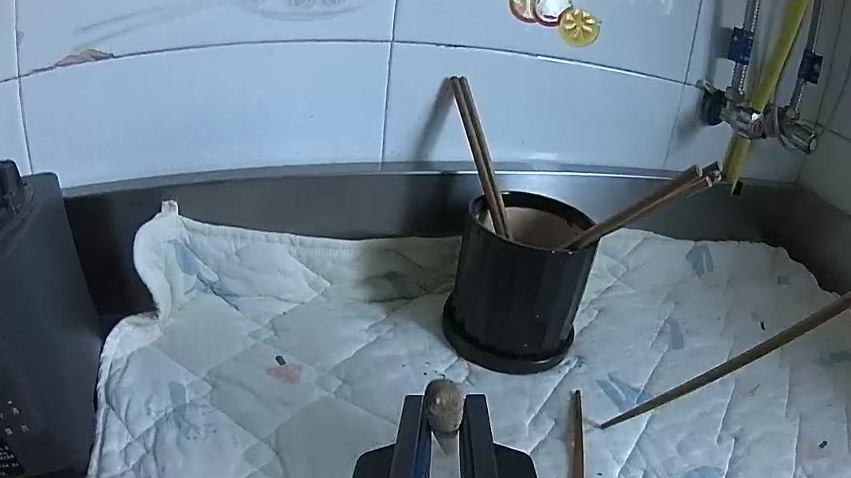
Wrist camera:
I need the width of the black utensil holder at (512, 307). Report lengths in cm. 9.7 cm
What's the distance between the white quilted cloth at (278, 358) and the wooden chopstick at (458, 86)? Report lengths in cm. 26.7 cm
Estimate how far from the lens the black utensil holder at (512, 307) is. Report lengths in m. 0.357 m
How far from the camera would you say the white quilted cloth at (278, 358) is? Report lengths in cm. 35.4 cm
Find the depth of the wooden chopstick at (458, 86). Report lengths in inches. 15.5 in
